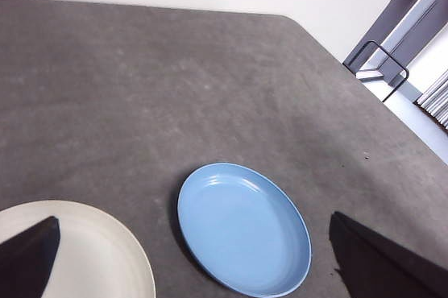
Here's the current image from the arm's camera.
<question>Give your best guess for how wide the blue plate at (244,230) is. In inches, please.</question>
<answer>7.8 inches</answer>
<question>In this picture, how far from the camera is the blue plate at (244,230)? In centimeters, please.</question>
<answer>51.2 centimeters</answer>
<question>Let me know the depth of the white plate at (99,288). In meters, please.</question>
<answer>0.389 meters</answer>
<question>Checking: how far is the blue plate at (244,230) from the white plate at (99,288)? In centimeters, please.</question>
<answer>21.2 centimeters</answer>
